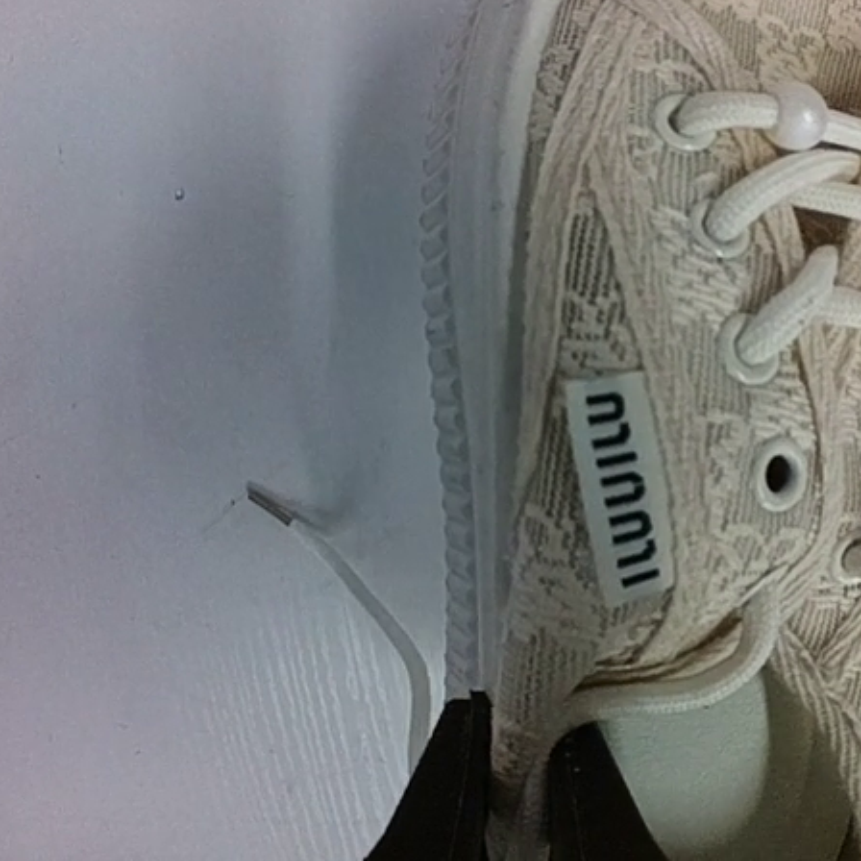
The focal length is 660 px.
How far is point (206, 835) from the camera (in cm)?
20.2
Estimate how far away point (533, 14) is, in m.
0.078
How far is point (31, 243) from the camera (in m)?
0.206
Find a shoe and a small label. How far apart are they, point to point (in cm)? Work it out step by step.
Shoe: pixel (717, 481), depth ~ 7.3 cm
Small label: pixel (610, 419), depth ~ 7.2 cm
Offset across the image ~ 1.5 cm
Depth offset = 7.3 - 7.2 = 0.1 cm
Total distance = sqrt(offset across the image**2 + depth offset**2) = sqrt(1.5**2 + 0.1**2) = 1.5 cm
